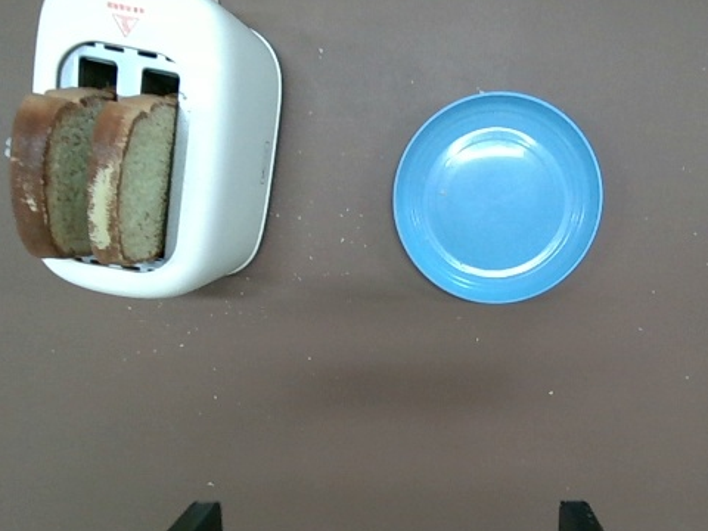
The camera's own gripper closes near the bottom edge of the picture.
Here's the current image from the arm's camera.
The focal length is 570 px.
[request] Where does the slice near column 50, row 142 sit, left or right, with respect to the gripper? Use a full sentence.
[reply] In this image, the slice near column 50, row 142 sits on the gripper's left.
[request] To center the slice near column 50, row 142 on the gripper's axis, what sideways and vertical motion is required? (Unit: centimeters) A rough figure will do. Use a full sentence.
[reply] The alignment correction needed for the slice near column 50, row 142 in gripper coordinates is 21cm left and 14cm up.
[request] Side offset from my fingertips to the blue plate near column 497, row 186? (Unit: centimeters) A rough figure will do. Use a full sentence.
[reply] The lateral offset of the blue plate near column 497, row 186 from the gripper fingertips is 8cm right.
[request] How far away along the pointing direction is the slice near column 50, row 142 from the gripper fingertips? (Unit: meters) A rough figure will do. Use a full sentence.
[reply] Counting only the direction the gripper points, the slice near column 50, row 142 is ahead of the jaw tips by 0.17m.
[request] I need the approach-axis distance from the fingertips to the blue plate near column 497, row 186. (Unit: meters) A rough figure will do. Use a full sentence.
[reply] The fingertips would draw level with the blue plate near column 497, row 186 after a forward move of 0.40m.
